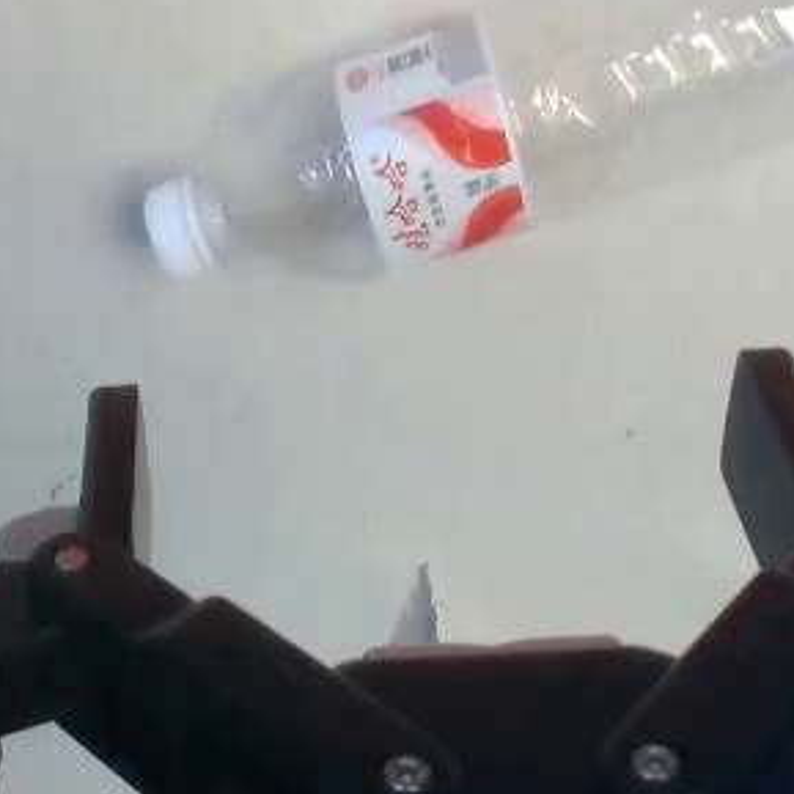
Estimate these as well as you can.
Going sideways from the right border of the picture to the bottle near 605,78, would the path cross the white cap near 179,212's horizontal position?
no

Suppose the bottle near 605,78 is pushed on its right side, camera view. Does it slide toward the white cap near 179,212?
yes

